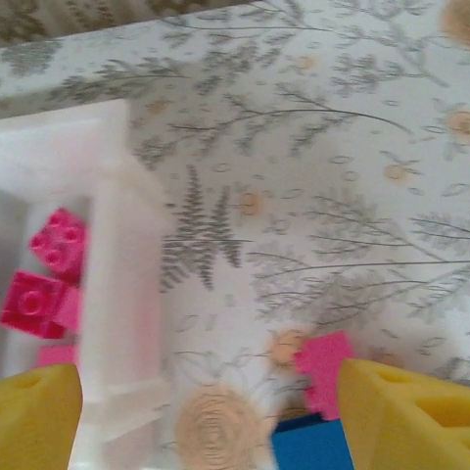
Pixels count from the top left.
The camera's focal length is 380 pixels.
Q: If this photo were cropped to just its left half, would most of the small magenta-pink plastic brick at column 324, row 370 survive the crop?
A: No
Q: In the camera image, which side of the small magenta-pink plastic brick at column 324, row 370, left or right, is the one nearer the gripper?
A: Left
